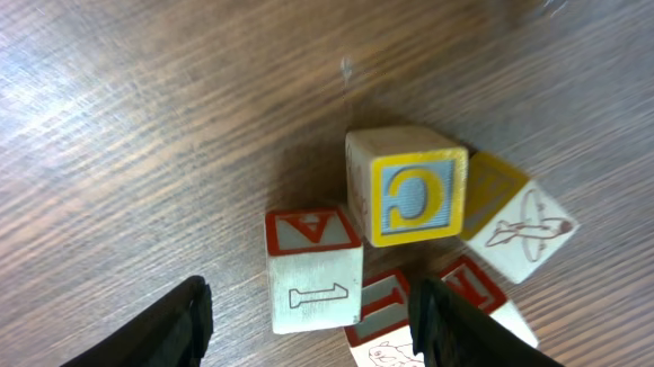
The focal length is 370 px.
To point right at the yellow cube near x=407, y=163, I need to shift 3 cm to the right and 3 cm up.
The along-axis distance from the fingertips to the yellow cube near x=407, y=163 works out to 2 cm.
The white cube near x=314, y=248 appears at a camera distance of 11 cm.
